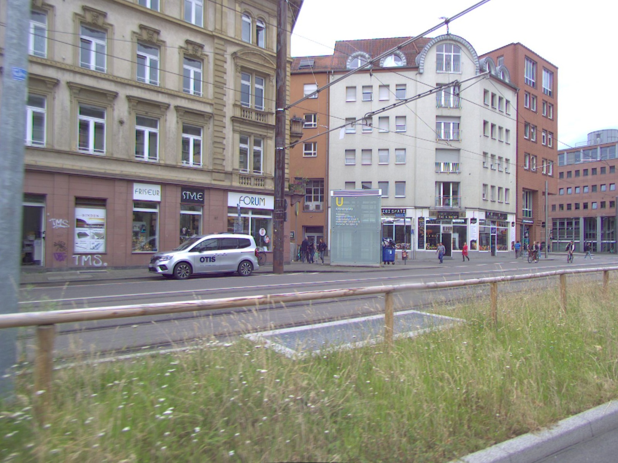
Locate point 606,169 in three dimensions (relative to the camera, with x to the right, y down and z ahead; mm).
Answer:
(56264, -11221, 71745)

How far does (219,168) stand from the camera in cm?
2057

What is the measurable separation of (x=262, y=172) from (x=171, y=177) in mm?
5347

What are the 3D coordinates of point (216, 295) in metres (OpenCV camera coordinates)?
(-2.30, 1.53, 9.46)

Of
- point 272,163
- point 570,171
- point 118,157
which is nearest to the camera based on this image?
point 118,157

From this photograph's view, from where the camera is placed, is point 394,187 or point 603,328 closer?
point 603,328

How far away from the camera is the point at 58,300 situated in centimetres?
852

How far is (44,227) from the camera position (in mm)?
15957

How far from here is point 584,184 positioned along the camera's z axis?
243 feet

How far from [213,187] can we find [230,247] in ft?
18.1

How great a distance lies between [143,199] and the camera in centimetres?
1848

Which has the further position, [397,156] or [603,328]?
[397,156]

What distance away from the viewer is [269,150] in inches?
885

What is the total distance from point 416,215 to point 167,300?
29594 millimetres

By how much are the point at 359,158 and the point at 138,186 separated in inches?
886

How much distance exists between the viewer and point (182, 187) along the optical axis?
19.4m

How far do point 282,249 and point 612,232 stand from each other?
76.0 metres

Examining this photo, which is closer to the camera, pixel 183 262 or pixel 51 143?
pixel 183 262

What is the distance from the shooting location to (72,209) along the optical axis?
54.9ft

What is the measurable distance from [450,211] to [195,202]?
2440cm

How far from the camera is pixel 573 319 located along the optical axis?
19.1 feet

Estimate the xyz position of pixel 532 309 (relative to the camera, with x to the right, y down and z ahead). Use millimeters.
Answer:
(3729, 1248, 6319)

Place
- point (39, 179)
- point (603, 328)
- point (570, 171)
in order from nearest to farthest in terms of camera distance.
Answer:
point (603, 328) < point (39, 179) < point (570, 171)
